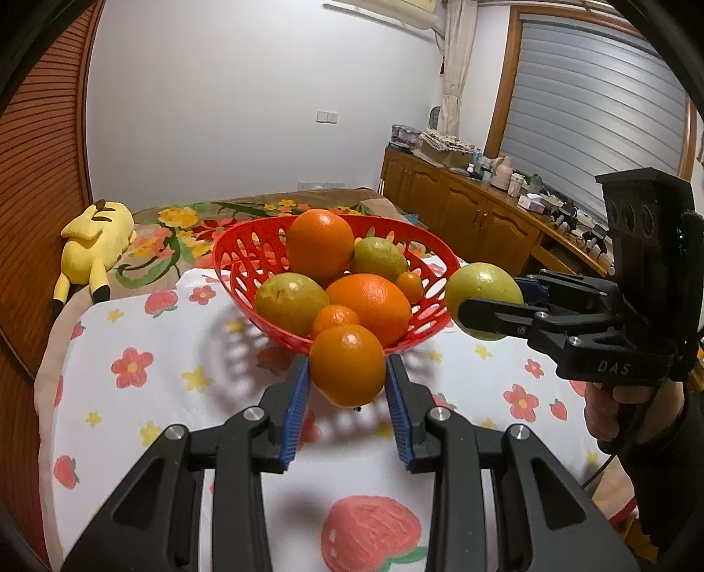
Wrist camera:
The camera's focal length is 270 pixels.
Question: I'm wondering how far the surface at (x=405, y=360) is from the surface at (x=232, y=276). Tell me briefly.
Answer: Around 19.7 centimetres, point to point.

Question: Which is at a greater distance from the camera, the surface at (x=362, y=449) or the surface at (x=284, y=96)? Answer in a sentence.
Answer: I'd go with the surface at (x=284, y=96).

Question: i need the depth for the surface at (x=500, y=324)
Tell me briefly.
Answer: 12.6 centimetres or so.

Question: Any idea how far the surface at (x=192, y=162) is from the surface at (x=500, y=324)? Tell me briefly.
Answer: Around 204.9 centimetres, point to point.

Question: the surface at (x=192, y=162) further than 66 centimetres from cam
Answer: Yes.

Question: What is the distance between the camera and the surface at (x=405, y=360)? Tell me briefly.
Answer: About 28.5 centimetres.

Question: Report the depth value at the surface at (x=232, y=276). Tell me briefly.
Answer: Around 23.4 centimetres.

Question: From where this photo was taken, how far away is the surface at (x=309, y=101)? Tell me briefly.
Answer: 160.4 centimetres from the camera.

